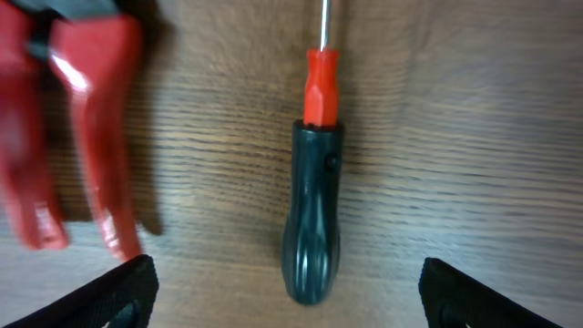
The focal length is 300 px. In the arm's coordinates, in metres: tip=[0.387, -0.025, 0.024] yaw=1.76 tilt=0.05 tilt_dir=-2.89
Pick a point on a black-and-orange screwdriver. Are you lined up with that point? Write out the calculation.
Black-and-orange screwdriver: at (311, 250)
Going straight down, the gripper lands at: (288, 242)
Gap right in the picture ≈ 0.008 m
Gap up in the picture ≈ -0.002 m
Picture right, in the arm's axes = (cos(yaw), sin(yaw)) = (cos(1.76), sin(1.76)) = (-0.188, 0.982)
Picture up, in the arm's axes = (-sin(yaw), cos(yaw)) = (-0.982, -0.188)
Move = gap right × picture right + gap up × picture up = 0.008 × (-0.188, 0.982) + (-0.002) × (-0.982, -0.188) = (0.000, 0.008) m
New position = tip + move = (0.387, -0.025) + (0.000, 0.008) = (0.387, -0.017) m
Length of the move = √(0.000² + 0.008²) = 0.008 m
Lined up (within 0.02 m)? 0.008 < 0.02, so yes
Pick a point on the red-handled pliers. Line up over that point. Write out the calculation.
Red-handled pliers: at (94, 48)
Going straight down, the gripper lands at: (288, 242)
Gap right in the picture ≈ -0.060 m
Gap up in the picture ≈ 0.066 m
Picture right, in the arm's axes = (cos(yaw), sin(yaw)) = (cos(1.76), sin(1.76)) = (-0.188, 0.982)
Picture up, in the arm's axes = (-sin(yaw), cos(yaw)) = (-0.982, -0.188)
Move = gap right × picture right + gap up × picture up = -0.060 × (-0.188, 0.982) + 0.066 × (-0.982, -0.188) = (-0.054, -0.071) m
New position = tip + move = (0.387, -0.025) + (-0.054, -0.071) = (0.333, -0.096) m
Length of the move = √((-0.054)² + (-0.071)²) = 0.089 m
Lined up before moving (within 0.02 m)? 0.089 ≥ 0.02, so no
